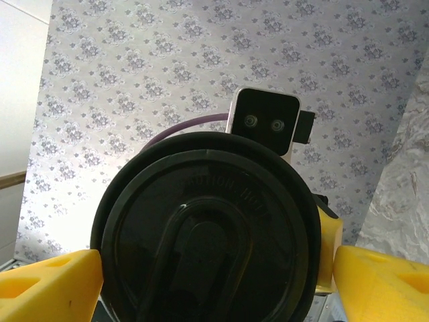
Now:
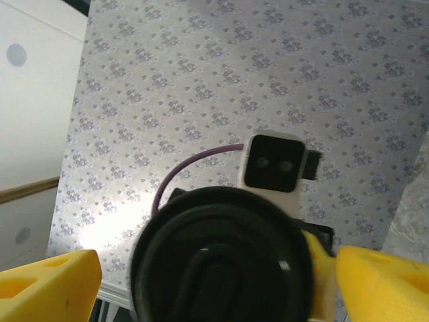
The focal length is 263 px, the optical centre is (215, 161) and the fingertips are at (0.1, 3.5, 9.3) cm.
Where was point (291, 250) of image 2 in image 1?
[293, 198]
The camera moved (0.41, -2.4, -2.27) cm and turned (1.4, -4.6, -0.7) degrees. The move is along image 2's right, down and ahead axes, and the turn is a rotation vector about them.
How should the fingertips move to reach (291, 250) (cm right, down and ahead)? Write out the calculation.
In image 1: (293, 198)
Lens distortion: small
Corrected for the turn = (293, 198) rotated by (-1.4, 4.6, 0.7) degrees = (316, 207)
Shift in y = 207 - 250 = -43 px
Pixels from centre = 207 - 161 = 46 px
Depth = (focal length * move down - pixels from centre * move ahead) / shift = (263 * (-2.4) - 46 * (-2.27)) / (-43) = (-631.2 - (-104.42)) / (-43) = -526.78 / (-43) = 12.3 cm
Right of the camera = (x - centre x) * depth / focal length = (291 - 215) * 12.3 / 263 = 3.6 cm
Down from the camera = (y - centre y) * depth / focal length = (250 - 161) * 12.3 / 263 = 4.2 cm
From the fingertips = (right, down, depth) - fingertips = (3.6, 4.2, 12.3) - (0.1, 3.5, 9.3) = (3.5, 0.7, 3.0) cm
Would closing now pinch that exact spot? no
